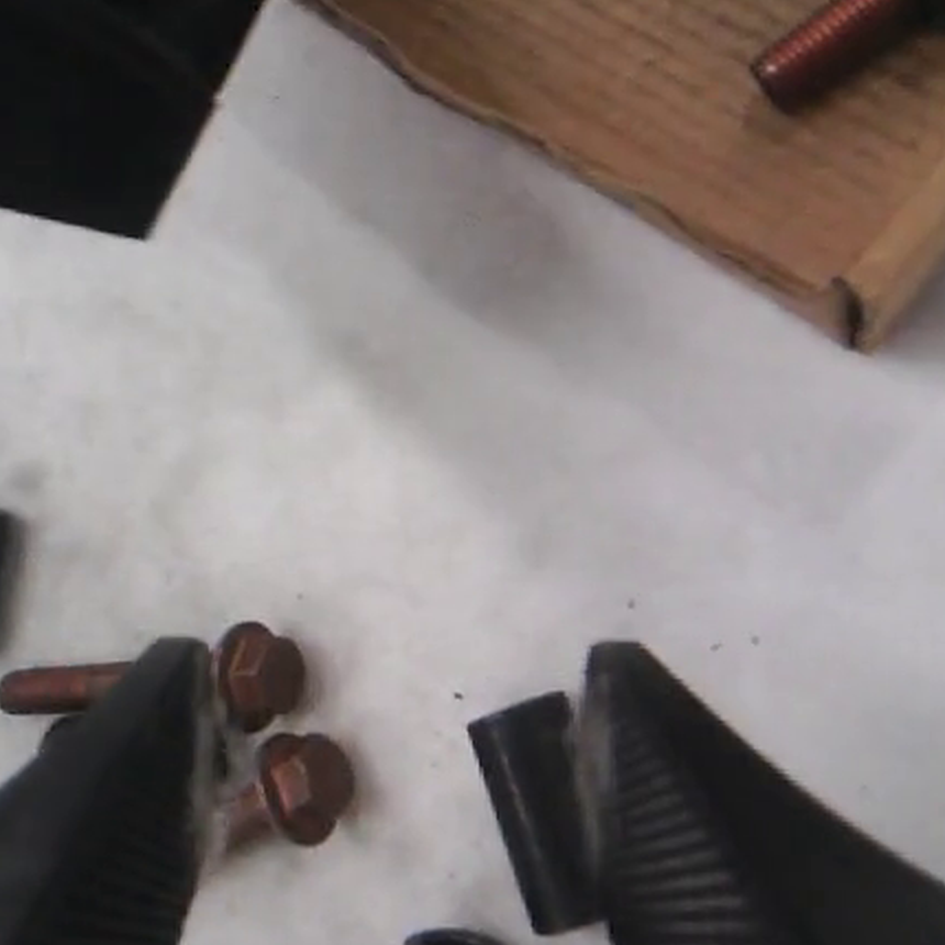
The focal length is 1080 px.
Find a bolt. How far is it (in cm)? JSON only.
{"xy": [297, 798], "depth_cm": 19.1}
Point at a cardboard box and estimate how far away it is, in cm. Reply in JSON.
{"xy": [605, 51], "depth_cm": 20.3}
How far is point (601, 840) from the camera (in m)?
0.111
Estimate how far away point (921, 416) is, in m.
0.174
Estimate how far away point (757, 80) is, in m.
0.181
